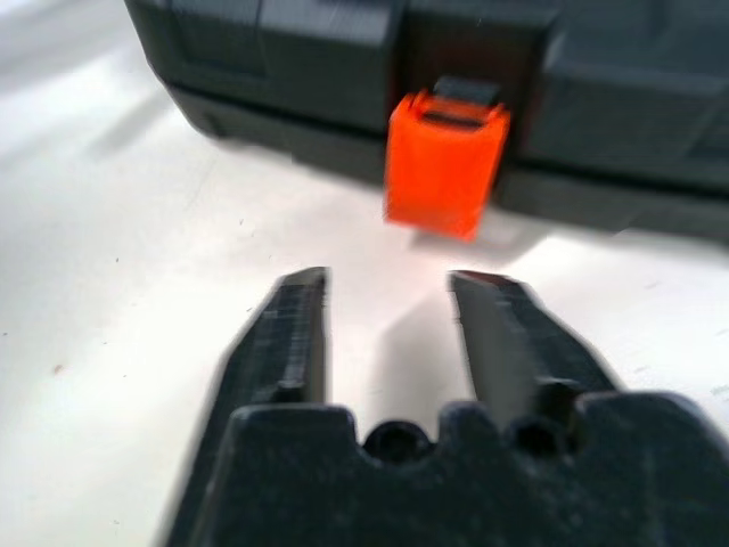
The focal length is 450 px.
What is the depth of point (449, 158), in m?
0.109
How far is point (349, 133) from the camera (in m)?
0.143
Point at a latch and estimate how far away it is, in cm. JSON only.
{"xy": [447, 165], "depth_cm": 11.0}
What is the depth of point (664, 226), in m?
0.129
